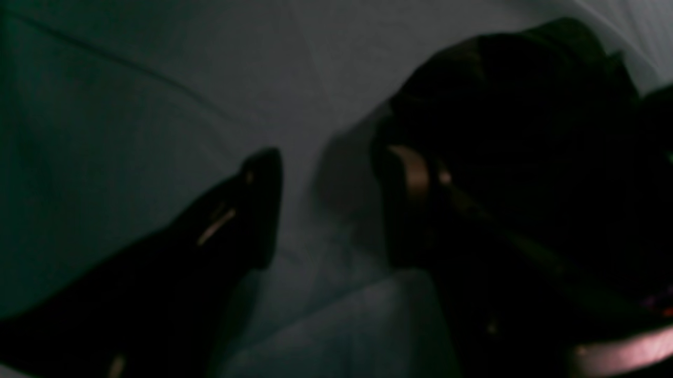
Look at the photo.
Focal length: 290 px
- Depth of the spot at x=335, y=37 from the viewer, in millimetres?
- 164 millimetres.
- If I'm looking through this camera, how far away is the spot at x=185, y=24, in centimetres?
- 14.4 centimetres.
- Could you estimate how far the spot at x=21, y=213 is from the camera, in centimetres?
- 12.7 centimetres.
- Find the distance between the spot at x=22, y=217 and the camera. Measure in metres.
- 0.127 metres.
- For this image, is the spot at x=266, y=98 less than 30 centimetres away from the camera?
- Yes.
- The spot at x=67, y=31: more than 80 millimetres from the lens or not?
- Yes.
